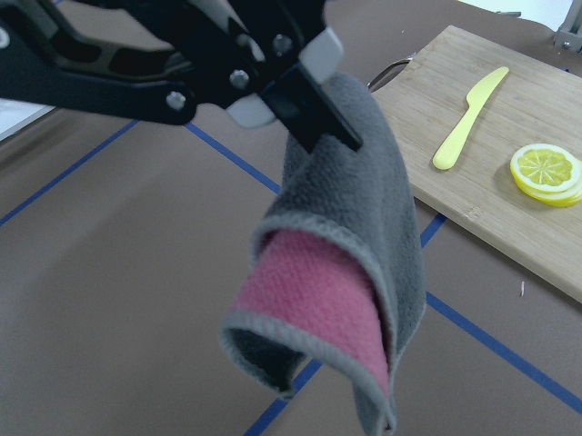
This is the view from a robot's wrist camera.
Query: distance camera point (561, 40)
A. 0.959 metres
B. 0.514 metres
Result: B
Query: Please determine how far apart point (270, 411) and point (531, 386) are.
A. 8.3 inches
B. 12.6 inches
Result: A
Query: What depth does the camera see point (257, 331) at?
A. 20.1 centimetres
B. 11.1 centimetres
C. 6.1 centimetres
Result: B
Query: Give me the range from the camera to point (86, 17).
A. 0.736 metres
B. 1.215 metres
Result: A
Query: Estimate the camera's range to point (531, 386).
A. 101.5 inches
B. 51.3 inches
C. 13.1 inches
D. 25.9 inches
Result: C
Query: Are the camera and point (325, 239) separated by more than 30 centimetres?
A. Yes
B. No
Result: B
